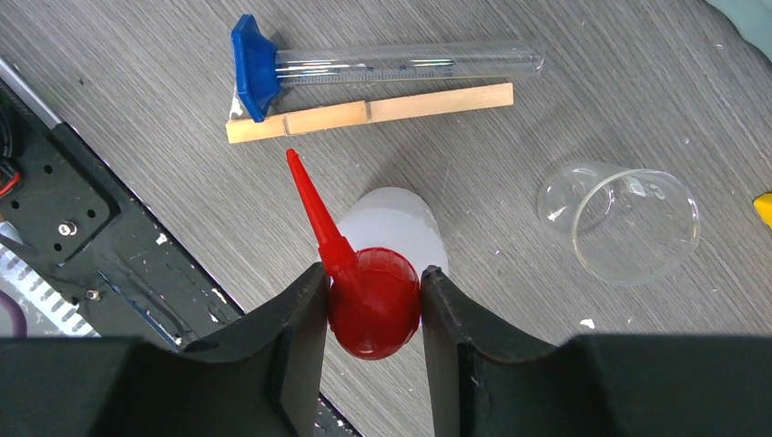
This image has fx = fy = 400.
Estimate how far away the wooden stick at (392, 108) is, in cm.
24.1
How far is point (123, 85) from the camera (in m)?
0.258
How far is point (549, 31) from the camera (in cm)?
22.8
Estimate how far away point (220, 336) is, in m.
0.080
